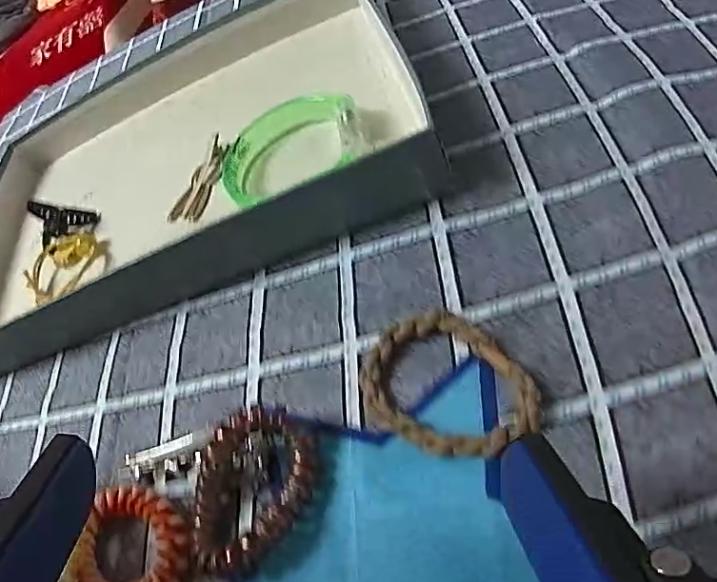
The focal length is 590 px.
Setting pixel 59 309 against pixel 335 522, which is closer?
pixel 335 522

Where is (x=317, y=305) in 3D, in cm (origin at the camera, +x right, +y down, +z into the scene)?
(-1.6, 0.6, 23.0)

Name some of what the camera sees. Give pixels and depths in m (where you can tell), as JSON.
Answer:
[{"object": "brown coil band", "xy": [253, 499]}, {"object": "black clip", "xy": [63, 214], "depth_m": 0.315}, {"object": "green bangle", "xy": [291, 147]}, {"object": "shallow tray", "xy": [139, 295], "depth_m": 0.250}, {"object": "silver clip", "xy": [163, 461], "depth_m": 0.210}, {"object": "yellow bracelet", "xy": [63, 266]}]

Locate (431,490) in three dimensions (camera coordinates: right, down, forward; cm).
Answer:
(2.3, 6.0, 17.1)

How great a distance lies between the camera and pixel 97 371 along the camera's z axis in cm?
25.4

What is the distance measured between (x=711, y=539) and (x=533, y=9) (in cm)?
28.1

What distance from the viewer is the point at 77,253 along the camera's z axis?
302 mm

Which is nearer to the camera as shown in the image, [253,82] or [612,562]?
[612,562]

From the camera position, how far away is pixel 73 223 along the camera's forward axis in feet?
1.045

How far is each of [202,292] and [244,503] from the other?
10.3cm

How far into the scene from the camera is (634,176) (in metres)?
0.209

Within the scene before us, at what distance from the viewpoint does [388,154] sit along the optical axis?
0.216 m

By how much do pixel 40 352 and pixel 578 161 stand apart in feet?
0.888

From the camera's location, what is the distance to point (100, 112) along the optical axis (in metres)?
0.392

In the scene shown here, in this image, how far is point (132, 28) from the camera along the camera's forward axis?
919 millimetres

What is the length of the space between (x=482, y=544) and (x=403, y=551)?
2.4 centimetres

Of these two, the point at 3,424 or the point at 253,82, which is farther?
the point at 253,82

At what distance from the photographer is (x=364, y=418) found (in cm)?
19.4
